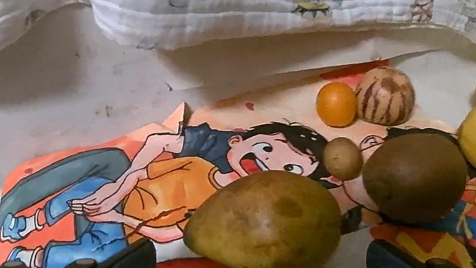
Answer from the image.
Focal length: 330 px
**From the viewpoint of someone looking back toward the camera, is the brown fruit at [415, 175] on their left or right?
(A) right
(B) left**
B

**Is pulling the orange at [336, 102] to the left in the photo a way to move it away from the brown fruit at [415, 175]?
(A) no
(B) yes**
B

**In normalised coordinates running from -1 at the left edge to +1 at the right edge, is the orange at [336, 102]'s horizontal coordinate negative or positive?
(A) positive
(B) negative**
A

